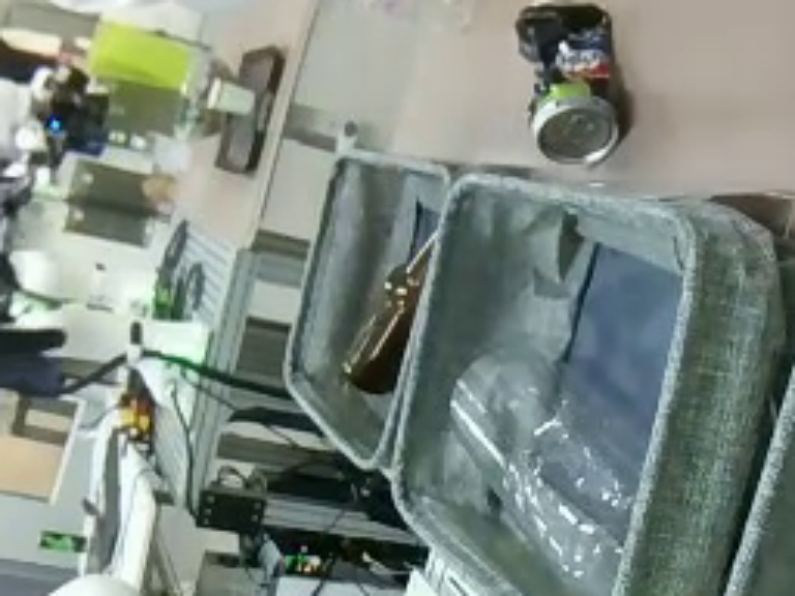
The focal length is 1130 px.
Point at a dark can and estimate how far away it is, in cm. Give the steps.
Pixel: (579, 113)
Opposite edges: (536, 87), (619, 75)
Apparent size = √((619 - 536)² + (87 - 75)²) = 84 px
True size ≈ 5.6 cm
Depth = focal length × true size / apparent size = 1130 × 5.6 / 84 = 75.3 cm
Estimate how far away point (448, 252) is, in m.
0.71
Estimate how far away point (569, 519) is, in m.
0.68
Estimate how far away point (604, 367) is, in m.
0.69
